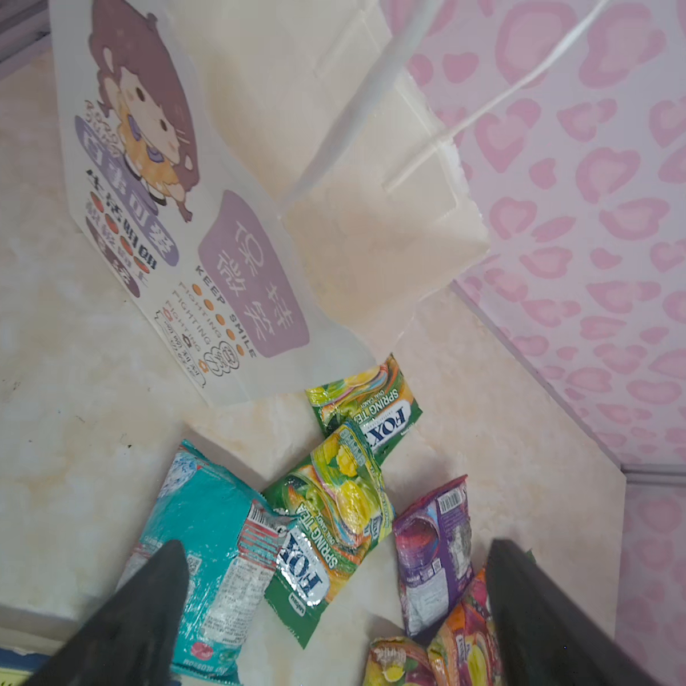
Looking from the gripper camera, is the paper bag near (275, 294) or the purple snack packet the one farther from the fingertips?
the purple snack packet
Considering only the image's vertical axis, to reach the purple snack packet, which way does the cartoon girl need to move?
down
which direction does the cartoon girl need to be dragged to reach the paper bag near (275, 294), right or left?
right
For the purple snack packet to reach the cartoon girl, which depth direction relative to the camera is needed: farther or closer?
closer
